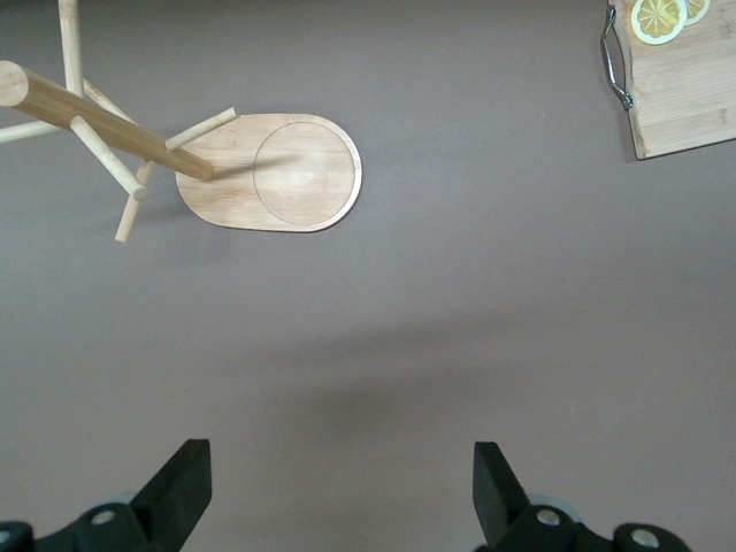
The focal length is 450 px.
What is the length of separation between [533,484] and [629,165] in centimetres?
40.9

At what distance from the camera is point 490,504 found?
127 mm

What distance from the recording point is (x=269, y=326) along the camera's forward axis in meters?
0.542

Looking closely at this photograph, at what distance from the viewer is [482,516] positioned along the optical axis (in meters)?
0.137

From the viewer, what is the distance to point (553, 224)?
20.91 inches

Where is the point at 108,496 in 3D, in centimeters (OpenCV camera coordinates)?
(-33.3, 27.3, 56.0)

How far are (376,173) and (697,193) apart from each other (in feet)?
1.261

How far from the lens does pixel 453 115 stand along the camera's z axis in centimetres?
52.1

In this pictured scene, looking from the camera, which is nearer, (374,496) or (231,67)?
(231,67)

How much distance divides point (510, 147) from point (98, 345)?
1.815ft

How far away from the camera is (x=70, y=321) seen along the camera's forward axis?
1.779 ft

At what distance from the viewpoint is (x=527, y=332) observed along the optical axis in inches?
21.32

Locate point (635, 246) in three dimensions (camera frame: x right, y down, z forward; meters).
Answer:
(0.318, -0.041, 0.533)

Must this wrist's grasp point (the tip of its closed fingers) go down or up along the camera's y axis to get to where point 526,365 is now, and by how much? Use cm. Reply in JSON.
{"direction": "down", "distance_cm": 4.1}

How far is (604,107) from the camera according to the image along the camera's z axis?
20.47 inches

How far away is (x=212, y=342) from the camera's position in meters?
0.544

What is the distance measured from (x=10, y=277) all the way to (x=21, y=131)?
35.1 centimetres

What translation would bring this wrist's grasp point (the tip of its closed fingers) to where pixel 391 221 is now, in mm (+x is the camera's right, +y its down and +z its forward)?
(34, -133, 367)

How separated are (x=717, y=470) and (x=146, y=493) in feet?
2.246

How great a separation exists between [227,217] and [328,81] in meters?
0.199

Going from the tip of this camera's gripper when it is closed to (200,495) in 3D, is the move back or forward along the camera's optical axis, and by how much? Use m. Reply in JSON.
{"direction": "back", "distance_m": 0.022}

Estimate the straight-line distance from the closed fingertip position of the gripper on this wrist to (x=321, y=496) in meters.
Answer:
0.450

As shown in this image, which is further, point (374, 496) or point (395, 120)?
point (374, 496)

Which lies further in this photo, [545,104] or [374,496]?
[374,496]

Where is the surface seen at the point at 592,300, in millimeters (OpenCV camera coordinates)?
(269, 24, 538)
